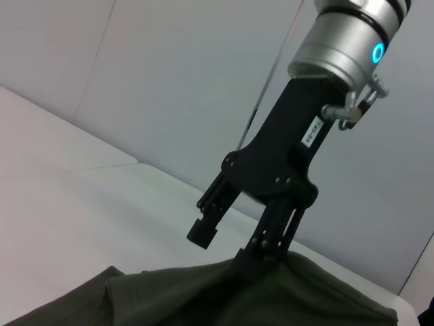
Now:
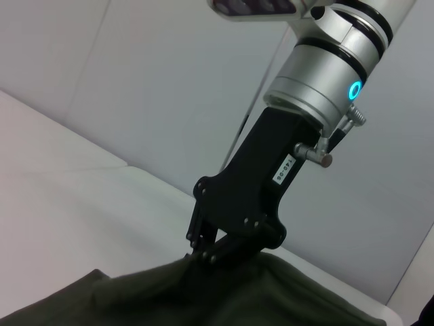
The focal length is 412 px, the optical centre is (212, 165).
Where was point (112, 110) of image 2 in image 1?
[121, 107]
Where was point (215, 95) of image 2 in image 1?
[223, 90]
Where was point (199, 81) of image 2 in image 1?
[206, 76]
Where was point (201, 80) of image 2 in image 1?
[208, 75]
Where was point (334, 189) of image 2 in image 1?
[344, 181]
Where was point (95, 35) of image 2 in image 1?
[102, 33]
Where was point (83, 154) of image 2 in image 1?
[94, 152]
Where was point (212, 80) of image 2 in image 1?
[219, 75]
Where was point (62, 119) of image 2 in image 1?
[71, 118]
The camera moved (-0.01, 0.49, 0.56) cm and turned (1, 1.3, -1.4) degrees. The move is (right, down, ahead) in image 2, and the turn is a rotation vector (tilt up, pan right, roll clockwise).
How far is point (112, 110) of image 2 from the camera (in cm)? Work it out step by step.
Same point in image 1: (121, 107)
Lens distortion: small
With the camera's turn undone = (121, 107) rotated by (-1, -1.3, 1.4) degrees = (113, 112)
Disparity in y = 112 - 110 = 2 px, too small to triangulate
Depth by eye ≈ 88.7 cm
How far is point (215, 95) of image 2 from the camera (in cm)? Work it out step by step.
Same point in image 1: (223, 90)
Lens distortion: small
With the camera's turn undone = (223, 90) rotated by (-1, -1.3, 1.4) degrees = (215, 98)
Disparity in y = 98 - 95 = 3 px, too small to triangulate
Depth by eye ≈ 81.5 cm
